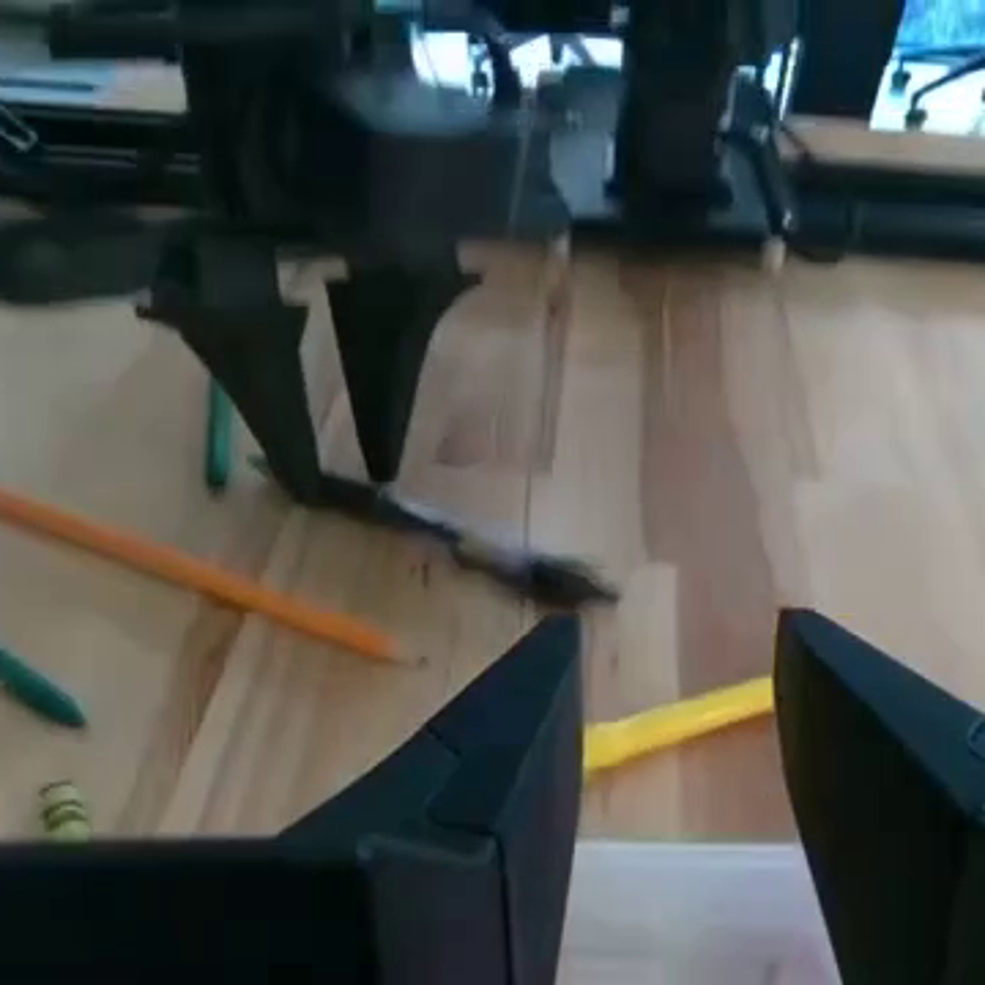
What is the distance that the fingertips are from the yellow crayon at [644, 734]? 13.6 cm.
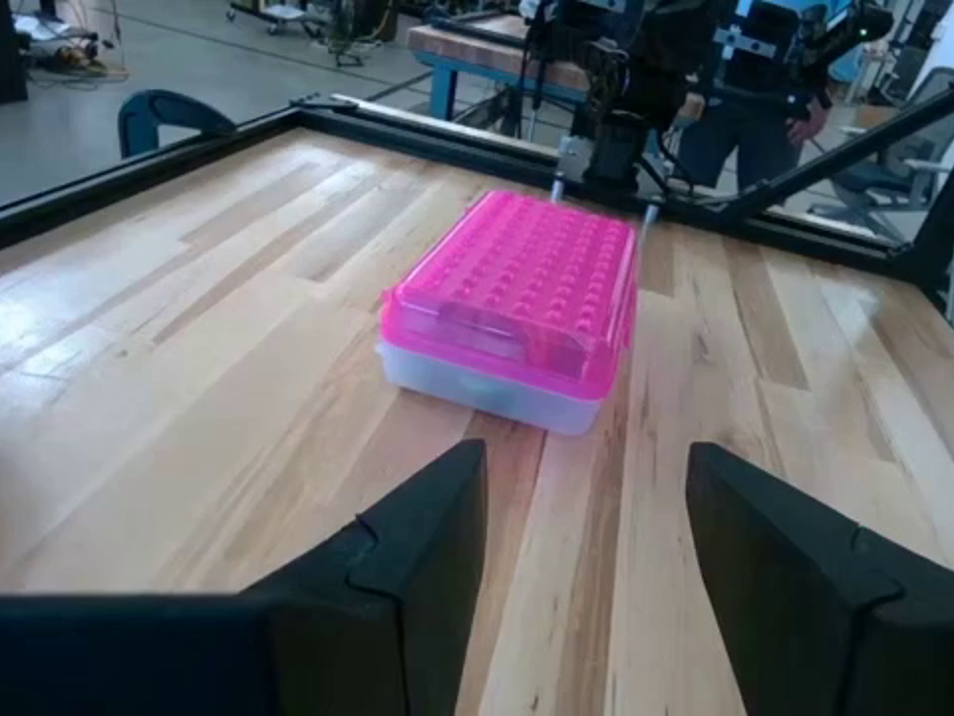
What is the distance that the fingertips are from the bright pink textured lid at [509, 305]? 23.8 cm.
